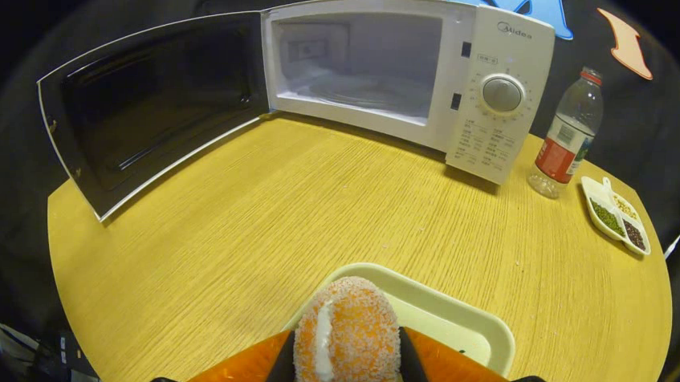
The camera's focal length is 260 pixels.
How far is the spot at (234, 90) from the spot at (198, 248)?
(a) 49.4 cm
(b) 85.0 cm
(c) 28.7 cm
(c)
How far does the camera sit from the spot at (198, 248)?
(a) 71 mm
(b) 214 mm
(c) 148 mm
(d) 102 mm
(b)
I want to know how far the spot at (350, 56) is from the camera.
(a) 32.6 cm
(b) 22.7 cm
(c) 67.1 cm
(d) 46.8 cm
(a)
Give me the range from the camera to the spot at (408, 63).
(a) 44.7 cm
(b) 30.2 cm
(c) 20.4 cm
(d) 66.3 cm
(b)
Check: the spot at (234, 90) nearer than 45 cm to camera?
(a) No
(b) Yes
(b)
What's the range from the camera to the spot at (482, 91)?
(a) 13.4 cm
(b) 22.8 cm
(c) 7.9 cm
(b)
